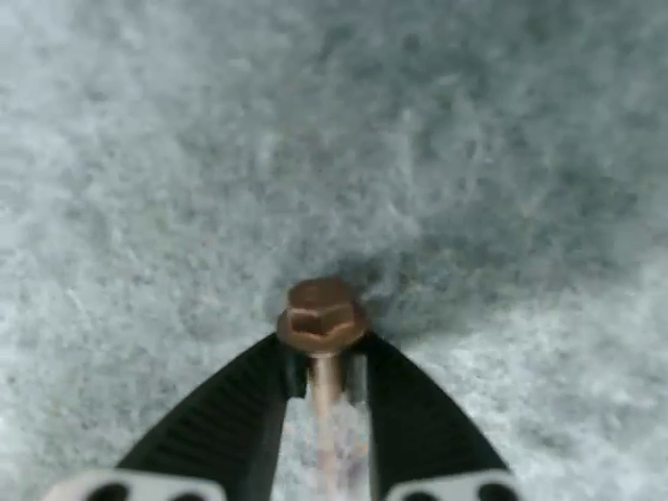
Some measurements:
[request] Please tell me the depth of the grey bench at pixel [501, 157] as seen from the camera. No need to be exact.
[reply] 10 cm.
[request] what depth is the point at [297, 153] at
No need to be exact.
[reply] 10 cm.
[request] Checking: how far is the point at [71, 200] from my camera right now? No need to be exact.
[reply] 10 cm.
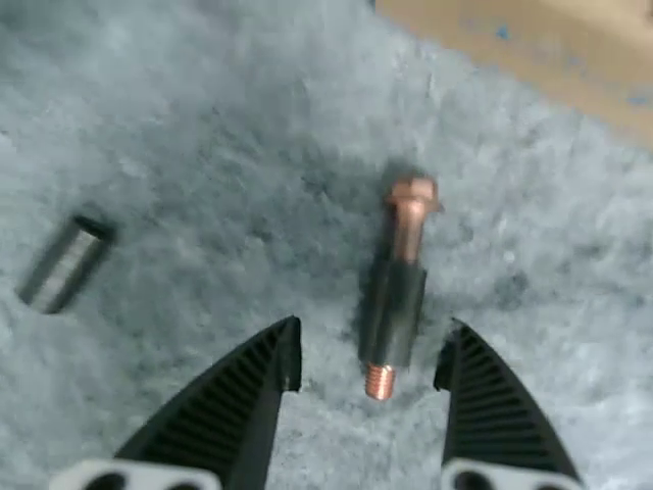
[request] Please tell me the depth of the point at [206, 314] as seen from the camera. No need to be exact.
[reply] 17 cm.
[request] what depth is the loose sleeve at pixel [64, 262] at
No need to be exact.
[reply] 17 cm.
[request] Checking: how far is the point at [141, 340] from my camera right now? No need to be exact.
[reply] 17 cm.
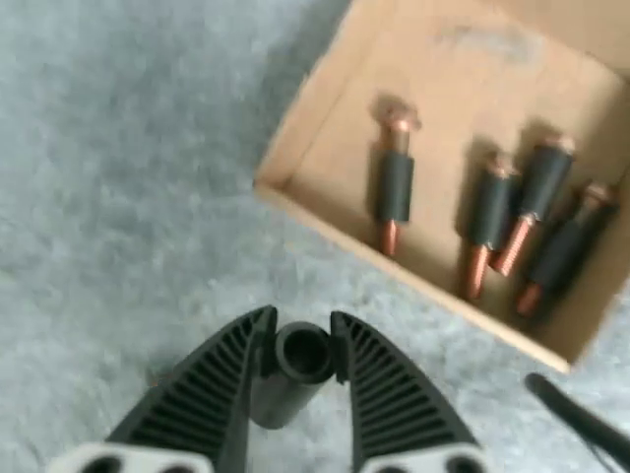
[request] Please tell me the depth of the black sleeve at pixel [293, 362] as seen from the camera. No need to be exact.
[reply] 13 cm.
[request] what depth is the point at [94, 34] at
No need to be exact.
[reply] 26 cm.
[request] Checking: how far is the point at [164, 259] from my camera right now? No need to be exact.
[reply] 25 cm.
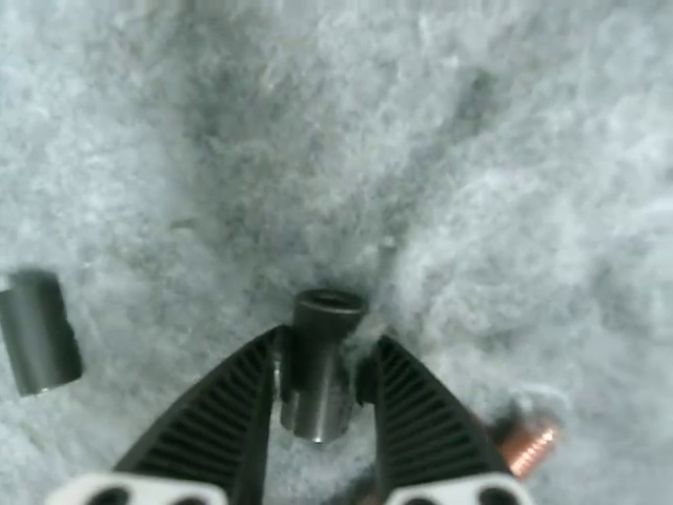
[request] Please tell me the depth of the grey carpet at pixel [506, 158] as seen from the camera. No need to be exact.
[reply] 11 cm.
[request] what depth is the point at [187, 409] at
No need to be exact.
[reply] 10 cm.
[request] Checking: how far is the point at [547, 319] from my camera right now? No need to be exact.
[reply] 11 cm.
